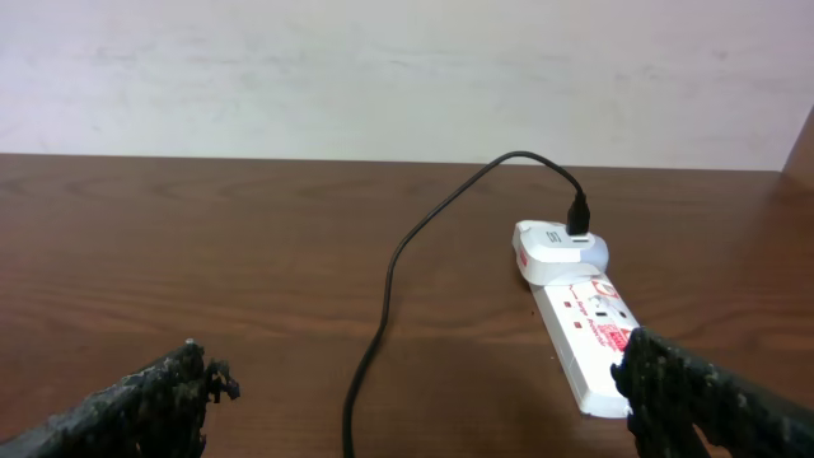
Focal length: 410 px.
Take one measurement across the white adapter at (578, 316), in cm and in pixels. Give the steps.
True span ~ 6.5 cm
Opposite edges: (548, 329), (619, 299)
Apparent span = sqrt((619 - 548)**2 + (329 - 299)**2) = 77 px
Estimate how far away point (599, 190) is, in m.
0.555
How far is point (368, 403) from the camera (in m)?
0.276
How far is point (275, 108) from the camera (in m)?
0.584
